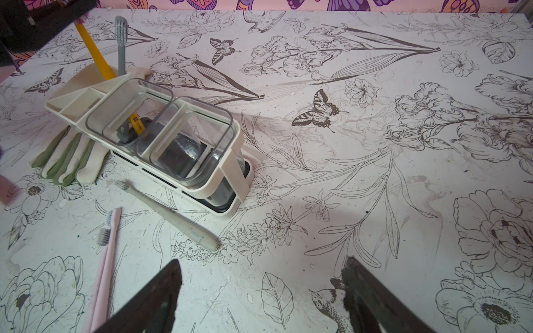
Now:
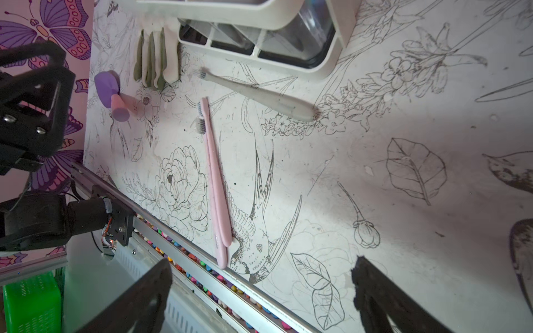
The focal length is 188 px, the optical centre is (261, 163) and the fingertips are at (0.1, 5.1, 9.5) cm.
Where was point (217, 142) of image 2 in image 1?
[118, 256]
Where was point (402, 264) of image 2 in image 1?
out of view
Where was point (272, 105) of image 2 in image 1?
[185, 231]
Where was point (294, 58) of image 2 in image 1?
[208, 203]
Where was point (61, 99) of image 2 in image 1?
out of view
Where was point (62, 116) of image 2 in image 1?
out of view
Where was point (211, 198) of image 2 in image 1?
[85, 330]
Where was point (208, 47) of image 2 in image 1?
[139, 169]
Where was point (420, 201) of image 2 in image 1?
[280, 326]
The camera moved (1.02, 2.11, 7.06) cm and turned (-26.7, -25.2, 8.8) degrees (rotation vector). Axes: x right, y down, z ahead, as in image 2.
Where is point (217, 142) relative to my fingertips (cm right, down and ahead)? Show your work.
Same point in image 1: (118, 256)
Lens distortion: small, but non-square pixels can throw off triangulation
Depth by eye ≈ 24.9 cm
Right of the camera ≈ -5.9 cm
Down from the camera ≈ -2.6 cm
From the fingertips = (right, down, depth) − fingertips = (-5.9, -2.6, 24.9) − (0.1, 5.1, 9.5) = (-6.0, -7.7, 15.4) cm
Between the fingers? no
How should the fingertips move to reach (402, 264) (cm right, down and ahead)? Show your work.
Same point in image 1: out of view, so can't triangulate
Depth by eye ≈ 14.2 cm
Right of the camera ≈ 10.7 cm
Down from the camera ≈ 7.1 cm
From the fingertips = (right, down, depth) − fingertips = (10.7, 7.1, 14.2) − (0.1, 5.1, 9.5) = (10.6, 2.0, 4.7) cm
Between the fingers? no
